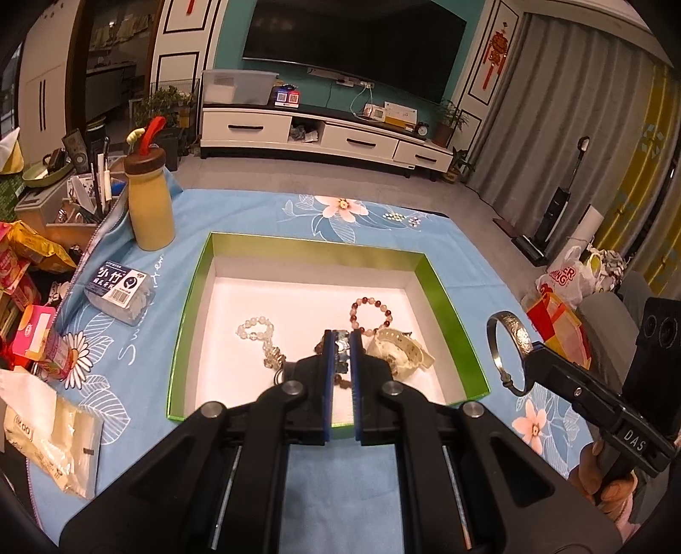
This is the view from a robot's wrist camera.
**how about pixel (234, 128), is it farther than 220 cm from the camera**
nope

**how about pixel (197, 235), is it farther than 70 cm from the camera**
nope

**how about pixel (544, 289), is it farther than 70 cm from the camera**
yep

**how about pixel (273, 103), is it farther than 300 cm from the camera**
nope

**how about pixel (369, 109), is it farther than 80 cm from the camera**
yep

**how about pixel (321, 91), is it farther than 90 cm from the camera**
yep

